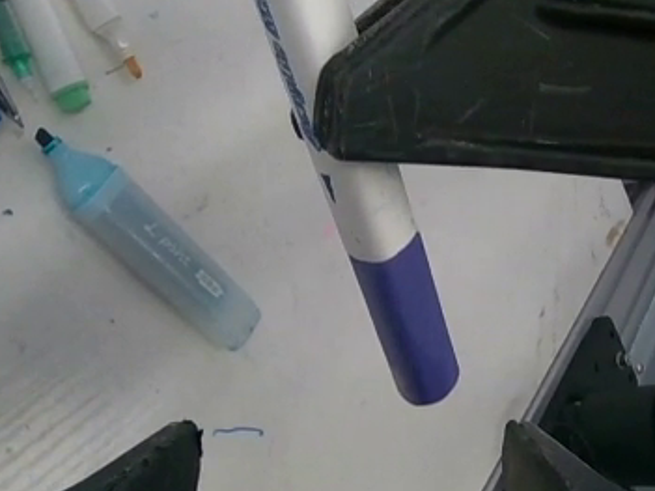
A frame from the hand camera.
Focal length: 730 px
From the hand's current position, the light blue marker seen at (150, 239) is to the left.
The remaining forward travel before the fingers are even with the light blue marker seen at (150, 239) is 10.7cm.
